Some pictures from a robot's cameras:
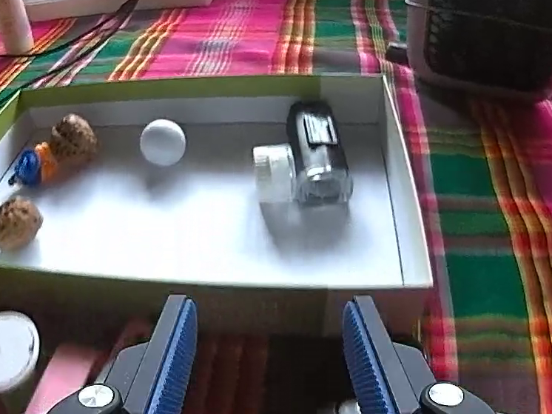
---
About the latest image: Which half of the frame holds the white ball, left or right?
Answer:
left
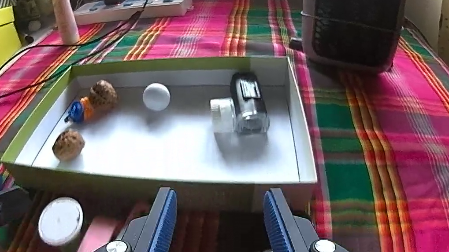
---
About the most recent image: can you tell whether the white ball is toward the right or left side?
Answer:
left
